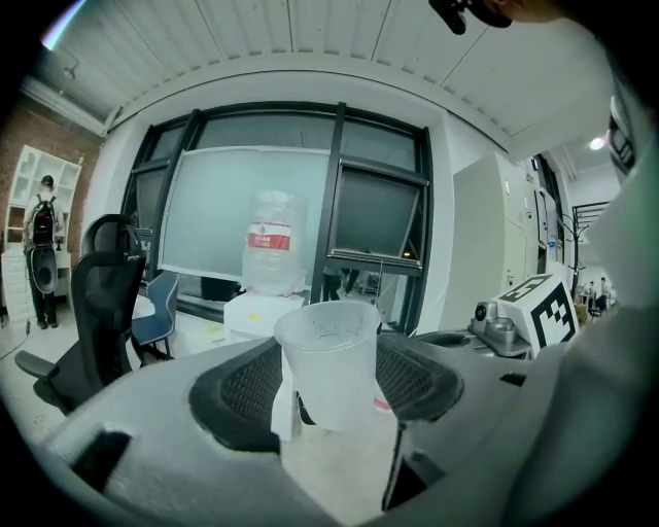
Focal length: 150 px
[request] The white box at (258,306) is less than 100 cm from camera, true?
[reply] yes
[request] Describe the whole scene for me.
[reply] A fisheye view of an indoor room shows a translucent white cup held between the jaws of a gripper in the foreground. Behind it are a large clear water bottle with a red label, dark-framed windows and some chairs. A person wearing a backpack stands on the left, and a box with a black-and-white marker pattern is on the right.
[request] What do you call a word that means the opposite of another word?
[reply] It is called an antonym.
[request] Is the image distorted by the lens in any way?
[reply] Yes, it has a strong fisheye curve and dark, rounded corners.
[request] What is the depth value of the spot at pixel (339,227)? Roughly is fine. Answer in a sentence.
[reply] Its depth is about 137 cm.
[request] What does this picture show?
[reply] It shows a gripper around a translucent white cup in a bright room with windows, chairs and cabinets.
